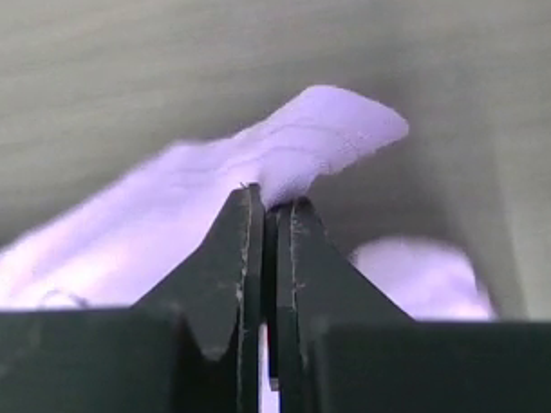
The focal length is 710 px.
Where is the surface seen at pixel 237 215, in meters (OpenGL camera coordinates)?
(-0.007, -0.001, -0.127)

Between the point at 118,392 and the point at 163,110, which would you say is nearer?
the point at 118,392

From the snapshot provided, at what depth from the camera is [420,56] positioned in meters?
0.296

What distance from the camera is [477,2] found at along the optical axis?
0.285m

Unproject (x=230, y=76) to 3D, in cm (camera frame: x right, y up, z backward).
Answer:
(-2.1, 6.1, -32.7)

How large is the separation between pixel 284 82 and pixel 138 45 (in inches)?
3.13

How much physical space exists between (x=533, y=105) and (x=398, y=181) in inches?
2.51

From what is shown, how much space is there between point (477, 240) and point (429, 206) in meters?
0.024

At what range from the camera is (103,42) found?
1.150 ft

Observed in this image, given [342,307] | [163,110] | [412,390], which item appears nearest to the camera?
[412,390]

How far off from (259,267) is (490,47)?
0.712 feet

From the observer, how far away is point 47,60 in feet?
1.190

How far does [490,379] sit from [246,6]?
30.6cm

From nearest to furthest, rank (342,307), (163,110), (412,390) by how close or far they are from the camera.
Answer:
1. (412,390)
2. (342,307)
3. (163,110)

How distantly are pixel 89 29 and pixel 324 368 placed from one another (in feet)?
1.134

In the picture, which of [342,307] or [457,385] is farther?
[342,307]

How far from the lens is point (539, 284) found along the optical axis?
0.287m

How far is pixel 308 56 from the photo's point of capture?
0.313 metres

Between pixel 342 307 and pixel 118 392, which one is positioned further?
pixel 342 307

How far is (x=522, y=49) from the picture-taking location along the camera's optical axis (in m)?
0.281

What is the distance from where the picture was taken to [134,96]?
0.346 metres

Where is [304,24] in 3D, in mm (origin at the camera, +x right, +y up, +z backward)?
(13, 82, -312)

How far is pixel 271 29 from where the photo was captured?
31.8cm
